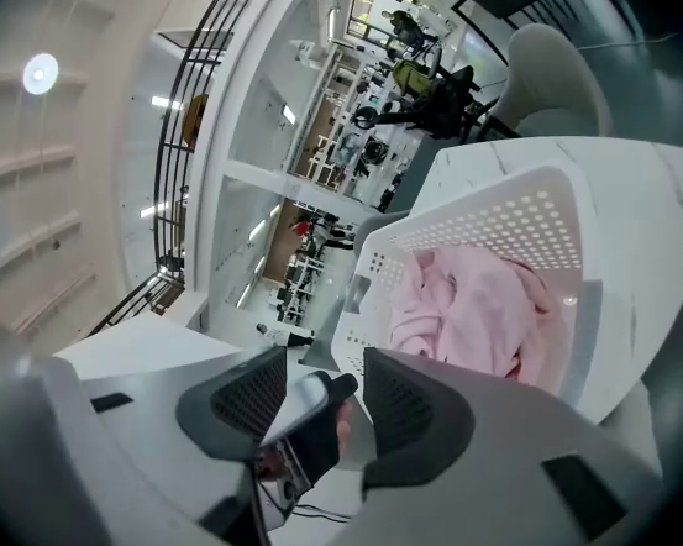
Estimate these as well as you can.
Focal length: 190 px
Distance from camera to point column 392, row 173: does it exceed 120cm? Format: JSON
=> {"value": true}
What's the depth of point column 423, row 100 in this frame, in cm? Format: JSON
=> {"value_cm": 106.9}
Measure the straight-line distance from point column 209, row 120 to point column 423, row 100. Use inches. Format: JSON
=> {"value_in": 99.8}
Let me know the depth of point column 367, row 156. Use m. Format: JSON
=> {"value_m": 2.497}
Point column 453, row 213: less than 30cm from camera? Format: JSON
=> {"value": true}
